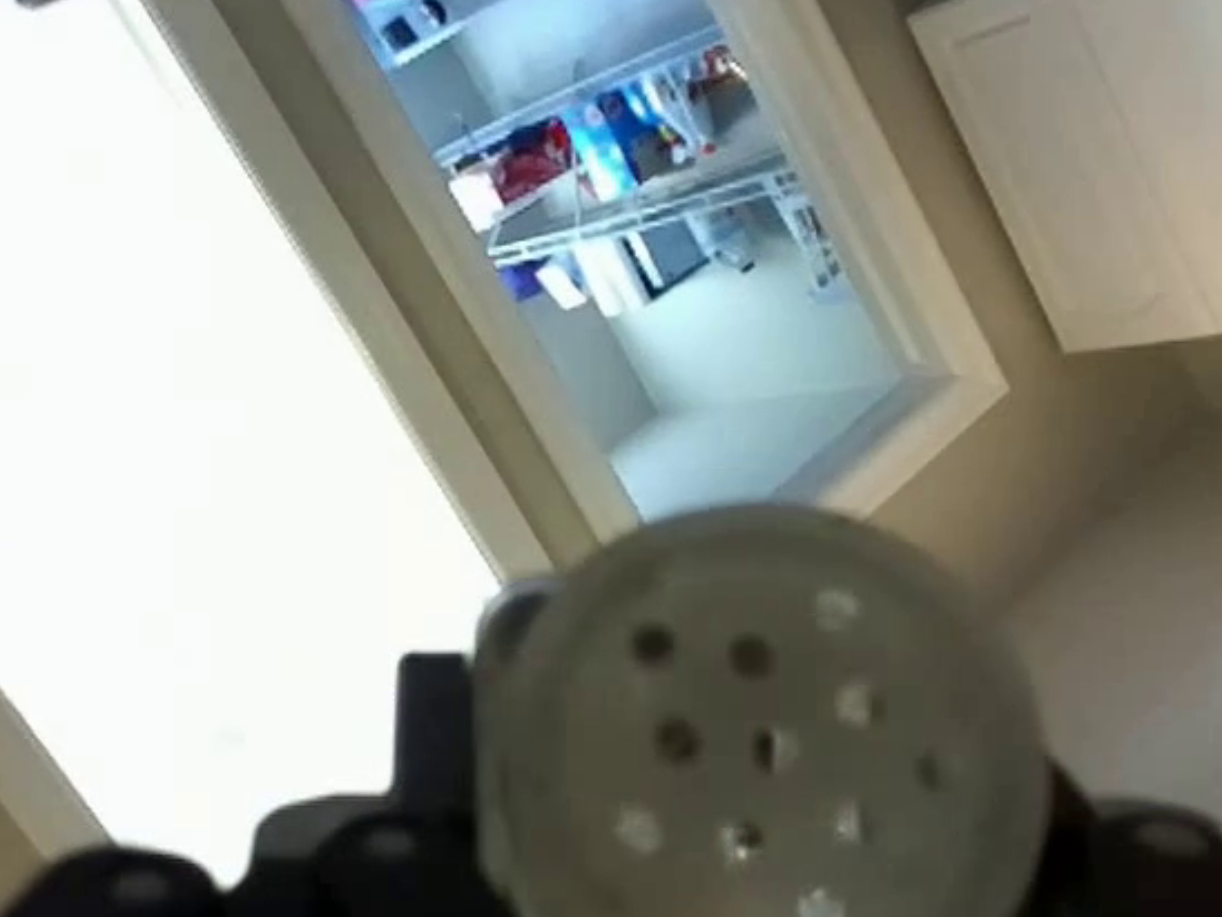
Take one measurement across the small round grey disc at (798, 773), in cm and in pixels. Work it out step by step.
Real size ≈ 4.8 cm
Edge pixels: (480, 781), (1046, 767)
Size in pixels = √((1046 − 480)² + (781 − 767)²) = 566 px
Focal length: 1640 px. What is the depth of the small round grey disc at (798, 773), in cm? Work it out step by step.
Depth = focal length × real size / size in pixels = 1640 × 4.8 / 566 = 13.9 cm
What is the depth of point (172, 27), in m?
2.419
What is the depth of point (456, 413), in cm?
263.0
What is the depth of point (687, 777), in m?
0.141
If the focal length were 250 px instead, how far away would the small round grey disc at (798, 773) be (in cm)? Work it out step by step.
Depth = focal length × real size / size in pixels = 250 × 4.8 / 566 = 2.1 cm
